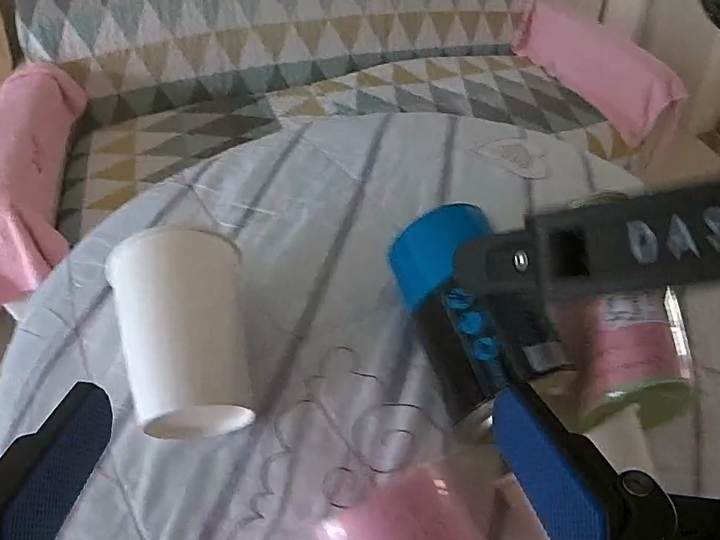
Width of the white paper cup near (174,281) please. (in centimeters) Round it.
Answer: roughly 6 cm
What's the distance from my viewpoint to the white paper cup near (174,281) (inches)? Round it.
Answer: roughly 8 in
